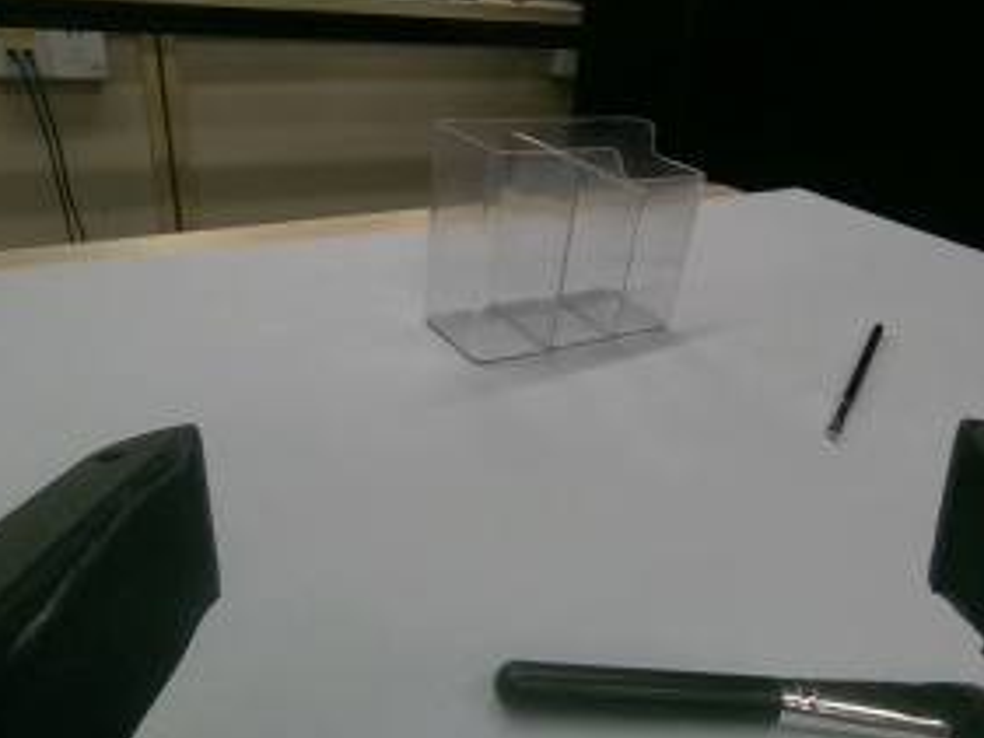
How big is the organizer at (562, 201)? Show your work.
Real size ≈ 13.2 cm
Opposite edges: (428, 241), (688, 241)
Size in pixels = 688 - 428 = 260 px
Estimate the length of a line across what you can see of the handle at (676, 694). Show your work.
Real size ≈ 7.6 cm
Opposite edges: (495, 683), (778, 701)
Size in pixels = √((778 - 495)² + (701 - 683)²) = 284 px
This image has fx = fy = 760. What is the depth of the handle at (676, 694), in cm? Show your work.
Distance from the camera = focal length × real size / size in pixels = 760 × 7.6 / 284 = 20.3 cm
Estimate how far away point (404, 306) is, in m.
0.41
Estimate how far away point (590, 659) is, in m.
0.22
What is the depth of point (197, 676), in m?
0.20
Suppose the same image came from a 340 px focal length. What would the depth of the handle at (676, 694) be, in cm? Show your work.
Distance from the camera = focal length × real size / size in pixels = 340 × 7.6 / 284 = 9.1 cm
